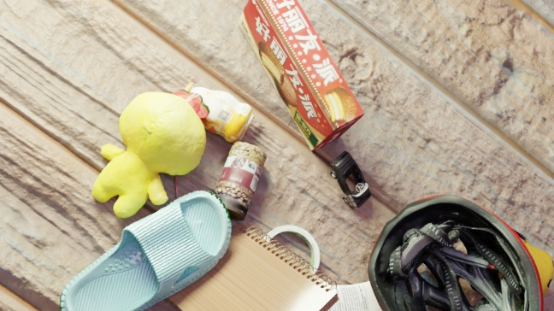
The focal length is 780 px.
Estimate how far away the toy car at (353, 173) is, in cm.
120.9
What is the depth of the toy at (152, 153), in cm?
112.1
